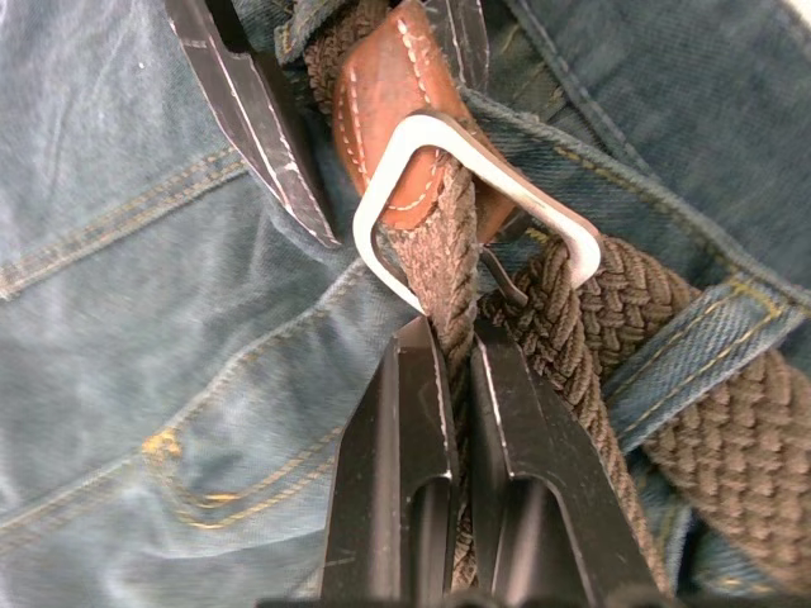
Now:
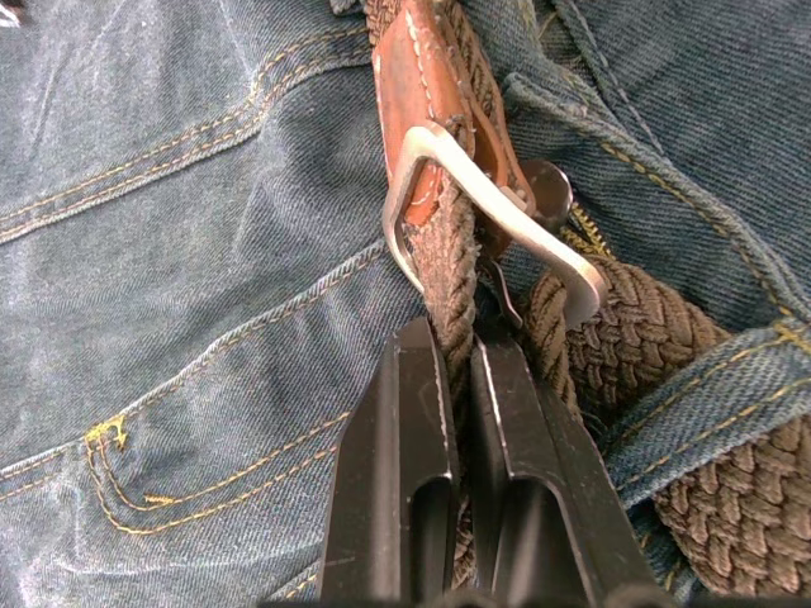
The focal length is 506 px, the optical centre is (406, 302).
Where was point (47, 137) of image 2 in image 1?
[62, 178]
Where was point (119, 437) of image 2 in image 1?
[175, 448]
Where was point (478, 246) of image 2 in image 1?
moved
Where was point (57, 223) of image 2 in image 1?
[84, 259]
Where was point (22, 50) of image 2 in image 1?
[26, 98]
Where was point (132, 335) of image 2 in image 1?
[163, 354]
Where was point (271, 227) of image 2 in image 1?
[285, 248]
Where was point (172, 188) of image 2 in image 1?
[188, 216]
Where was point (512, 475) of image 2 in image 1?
on the gripper
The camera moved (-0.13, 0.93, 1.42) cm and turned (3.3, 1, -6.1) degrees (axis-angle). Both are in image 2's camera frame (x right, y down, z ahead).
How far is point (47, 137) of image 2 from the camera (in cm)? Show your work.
Same point in image 1: (62, 178)
Lens distortion: small
Corrected for the turn = (62, 178) rotated by (-3.3, -1, 6.1) degrees = (68, 171)
Parallax in y = 171 − 137 = 34 px
Pixels from centre = 171 − 302 = -131 px
Depth = (focal length × move down − pixels from centre × move ahead) / parallax = (506 × 0.93 − (-131) × 1.42) / 34 = (470.58 − (-186.02)) / 34 = 656.6 / 34 = 19.3 cm
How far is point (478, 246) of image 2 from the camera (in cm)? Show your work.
Same point in image 1: it moved, so can't triangulate
Depth by eye ≈ 8.2 cm
